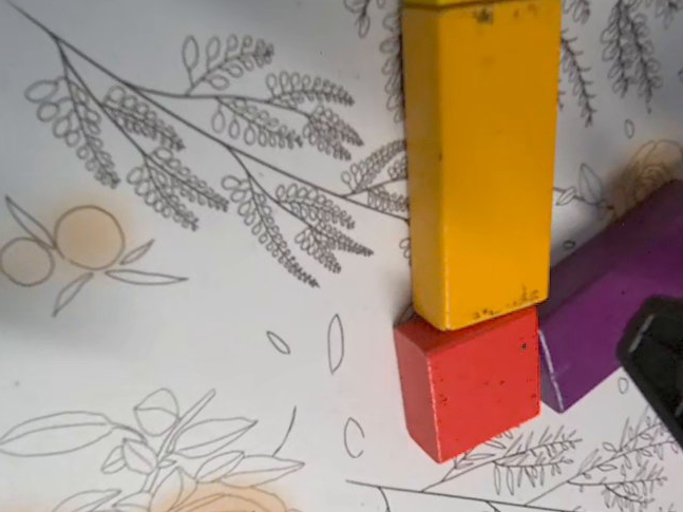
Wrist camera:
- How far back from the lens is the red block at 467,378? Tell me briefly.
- Looking through the camera, the red block at 467,378 is about 16.0 centimetres away.
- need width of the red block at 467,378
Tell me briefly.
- Measured across, the red block at 467,378 comes to 3.3 centimetres.
